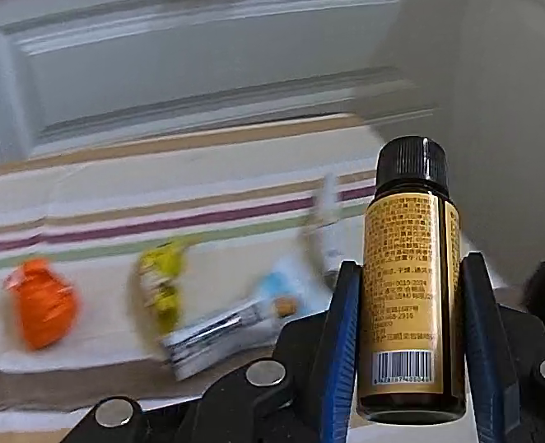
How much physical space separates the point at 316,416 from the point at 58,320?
0.758 feet

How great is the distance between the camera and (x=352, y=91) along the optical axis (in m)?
0.83

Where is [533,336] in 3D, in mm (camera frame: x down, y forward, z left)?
(23, 84, -47)

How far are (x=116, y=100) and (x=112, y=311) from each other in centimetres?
50.6

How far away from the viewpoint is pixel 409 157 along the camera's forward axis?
12.5cm

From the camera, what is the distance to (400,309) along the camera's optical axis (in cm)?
10.3

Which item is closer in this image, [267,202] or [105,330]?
[105,330]

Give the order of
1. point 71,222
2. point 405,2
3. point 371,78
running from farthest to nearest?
1. point 371,78
2. point 405,2
3. point 71,222

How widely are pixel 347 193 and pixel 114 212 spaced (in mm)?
179

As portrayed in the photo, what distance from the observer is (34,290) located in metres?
0.26

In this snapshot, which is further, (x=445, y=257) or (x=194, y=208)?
(x=194, y=208)

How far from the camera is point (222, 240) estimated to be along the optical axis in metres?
0.34

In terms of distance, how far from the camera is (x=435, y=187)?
0.12 metres

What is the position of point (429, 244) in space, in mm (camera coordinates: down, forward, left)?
(5, 109, -35)

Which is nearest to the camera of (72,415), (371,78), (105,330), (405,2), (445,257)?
(445,257)

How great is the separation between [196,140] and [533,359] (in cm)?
40.1

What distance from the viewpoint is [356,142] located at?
43.1 cm

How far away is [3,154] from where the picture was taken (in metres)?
0.73

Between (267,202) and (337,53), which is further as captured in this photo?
(337,53)

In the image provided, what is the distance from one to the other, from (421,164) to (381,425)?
0.15 metres

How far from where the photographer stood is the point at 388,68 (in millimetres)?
816

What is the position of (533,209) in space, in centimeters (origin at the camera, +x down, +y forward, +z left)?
(-1.2, 73.3, -41.6)

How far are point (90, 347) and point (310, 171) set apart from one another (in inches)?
8.56
